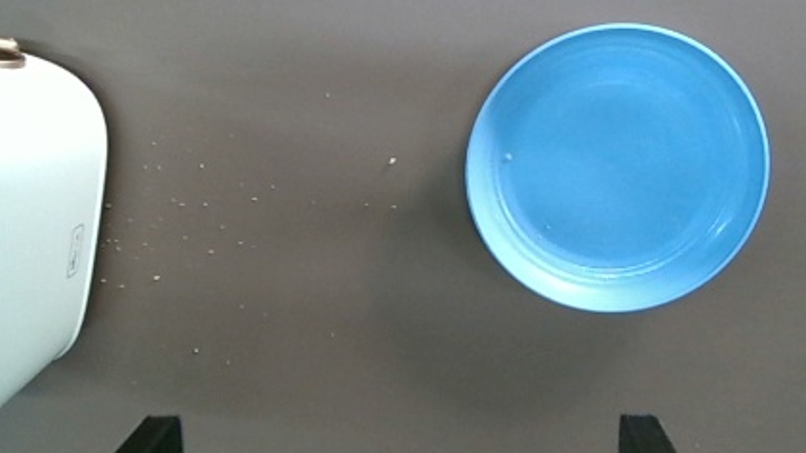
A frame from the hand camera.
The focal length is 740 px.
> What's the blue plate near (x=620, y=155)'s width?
19.7 cm
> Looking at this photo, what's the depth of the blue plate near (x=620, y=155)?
50.4 cm
